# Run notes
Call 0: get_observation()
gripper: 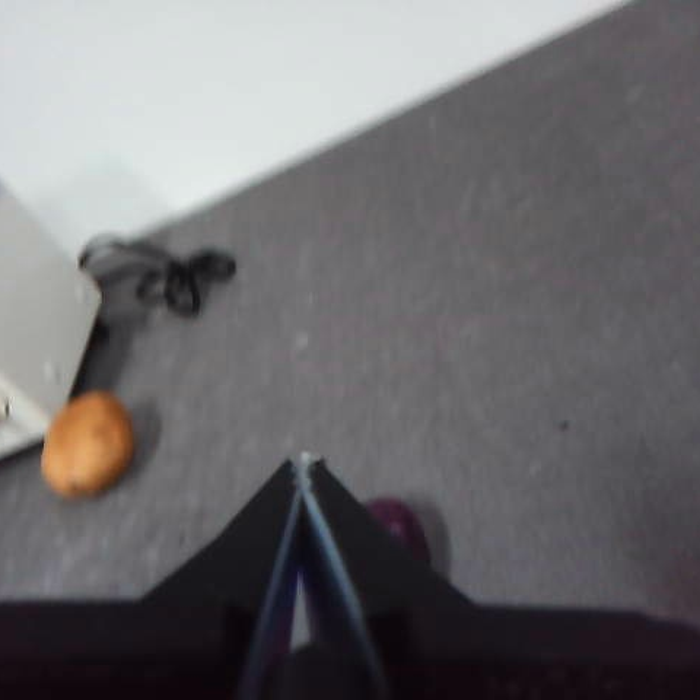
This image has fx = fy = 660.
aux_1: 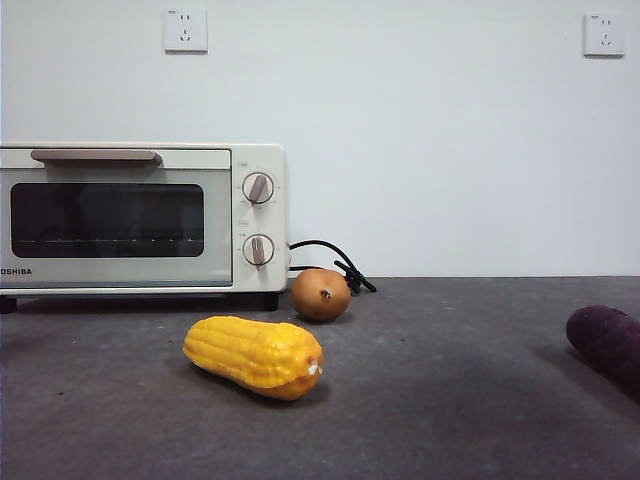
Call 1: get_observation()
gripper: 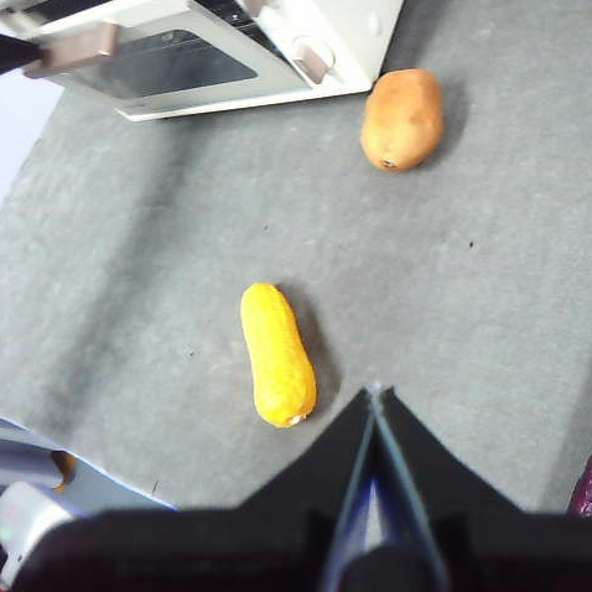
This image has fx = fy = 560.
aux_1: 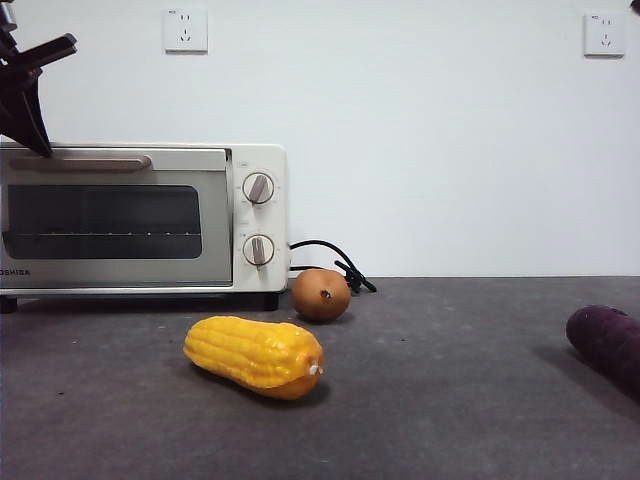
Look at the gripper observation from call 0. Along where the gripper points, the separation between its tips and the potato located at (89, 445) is 12 inches.
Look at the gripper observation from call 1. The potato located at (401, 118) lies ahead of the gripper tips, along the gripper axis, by 13 inches.
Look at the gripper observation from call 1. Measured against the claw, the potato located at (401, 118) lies right.
